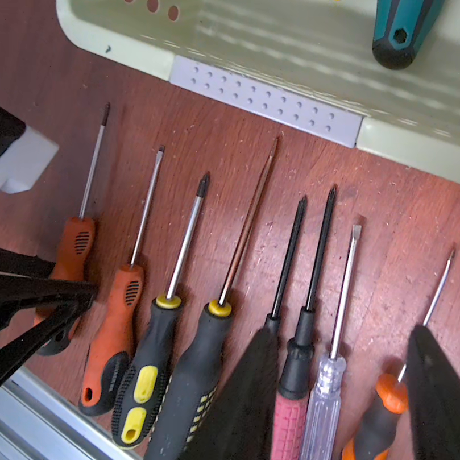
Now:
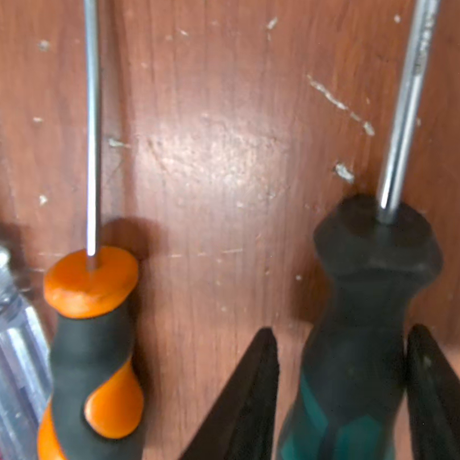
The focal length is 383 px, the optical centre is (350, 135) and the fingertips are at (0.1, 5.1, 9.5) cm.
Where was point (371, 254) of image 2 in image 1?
out of view
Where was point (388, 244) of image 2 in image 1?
out of view
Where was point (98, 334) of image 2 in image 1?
[391, 422]
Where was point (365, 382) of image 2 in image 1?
out of view
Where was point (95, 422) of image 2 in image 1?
out of view
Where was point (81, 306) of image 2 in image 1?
[393, 404]
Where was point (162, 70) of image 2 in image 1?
[457, 307]
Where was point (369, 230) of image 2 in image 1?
out of view
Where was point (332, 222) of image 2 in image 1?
out of view
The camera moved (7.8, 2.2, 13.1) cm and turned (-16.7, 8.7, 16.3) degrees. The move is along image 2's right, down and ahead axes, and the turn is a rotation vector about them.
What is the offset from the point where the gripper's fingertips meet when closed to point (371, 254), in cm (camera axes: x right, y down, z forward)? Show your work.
Match in image 1: out of view, so can't triangulate
Depth by eye ≈ 7.9 cm
Right of the camera ≈ 0.4 cm
Down from the camera ≈ 2.3 cm
Offset = (right, down, depth) - fingertips = (0.4, 2.3, 7.9) - (0.1, 5.1, 9.5) = (0.3, -2.8, -1.6) cm
If I closed now, would that point be between the fingertips? no
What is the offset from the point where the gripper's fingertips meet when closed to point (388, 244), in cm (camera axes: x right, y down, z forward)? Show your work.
Match in image 1: out of view, so can't triangulate
Depth by eye ≈ 8.1 cm
Right of the camera ≈ 0.8 cm
Down from the camera ≈ 2.1 cm
Offset = (right, down, depth) - fingertips = (0.8, 2.1, 8.1) - (0.1, 5.1, 9.5) = (0.7, -3.0, -1.4) cm
If I closed now, would that point be between the fingertips? no
